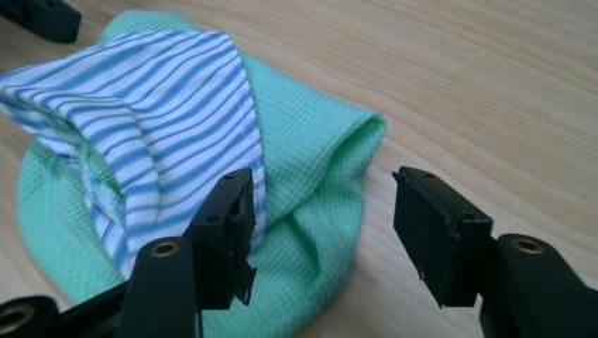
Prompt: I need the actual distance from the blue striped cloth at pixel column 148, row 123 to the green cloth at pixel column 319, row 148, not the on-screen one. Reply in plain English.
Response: It's about 7.9 centimeters.

